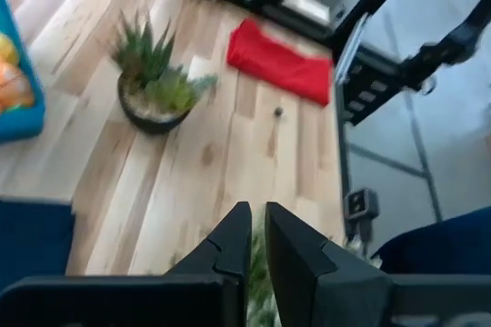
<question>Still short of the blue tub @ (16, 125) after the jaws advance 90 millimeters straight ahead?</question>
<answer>yes</answer>
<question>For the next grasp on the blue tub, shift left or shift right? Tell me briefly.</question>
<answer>The blue tub? left.</answer>
